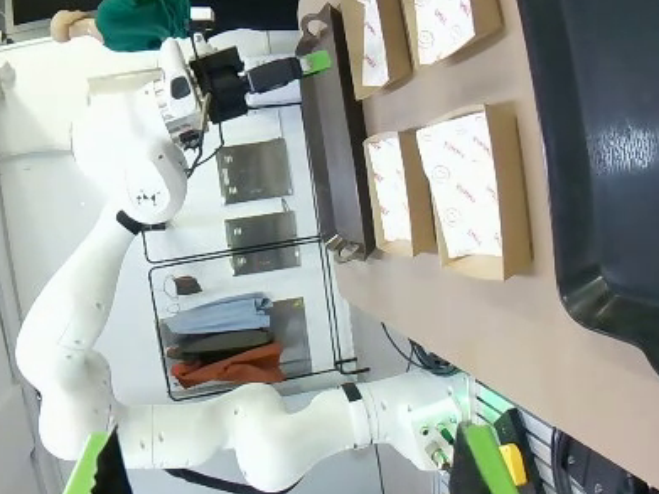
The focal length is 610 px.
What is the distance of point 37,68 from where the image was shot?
4.088 m

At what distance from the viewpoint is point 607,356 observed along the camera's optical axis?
394 mm

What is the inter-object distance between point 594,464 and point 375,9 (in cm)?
57.8

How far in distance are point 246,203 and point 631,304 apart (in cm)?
406.8

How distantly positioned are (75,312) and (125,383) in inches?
150.44

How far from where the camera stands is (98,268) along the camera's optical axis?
0.773m

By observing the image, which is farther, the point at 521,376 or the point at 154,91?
the point at 154,91

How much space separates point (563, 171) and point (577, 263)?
62 mm

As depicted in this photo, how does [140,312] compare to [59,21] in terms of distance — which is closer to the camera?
[59,21]

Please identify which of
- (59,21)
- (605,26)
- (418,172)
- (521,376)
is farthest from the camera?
(59,21)

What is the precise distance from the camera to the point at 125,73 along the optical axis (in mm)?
4211

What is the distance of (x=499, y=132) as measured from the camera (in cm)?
47.3

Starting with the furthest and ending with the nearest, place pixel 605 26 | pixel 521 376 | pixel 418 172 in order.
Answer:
pixel 418 172, pixel 521 376, pixel 605 26

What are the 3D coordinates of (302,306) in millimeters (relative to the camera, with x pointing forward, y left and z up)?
(4418, 193, -427)

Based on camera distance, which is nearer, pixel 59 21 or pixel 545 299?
pixel 545 299

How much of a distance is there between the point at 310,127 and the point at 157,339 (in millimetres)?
3470

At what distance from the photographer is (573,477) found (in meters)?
0.677

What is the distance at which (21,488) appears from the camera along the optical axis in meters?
3.577

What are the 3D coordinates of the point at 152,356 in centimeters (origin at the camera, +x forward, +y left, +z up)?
(429.4, 129.0, -80.0)

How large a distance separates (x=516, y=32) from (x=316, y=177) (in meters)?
0.764

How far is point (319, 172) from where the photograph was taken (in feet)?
3.801

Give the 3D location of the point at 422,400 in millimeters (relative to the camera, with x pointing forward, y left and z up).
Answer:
(1009, -160, -258)

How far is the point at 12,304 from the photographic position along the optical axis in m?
4.002
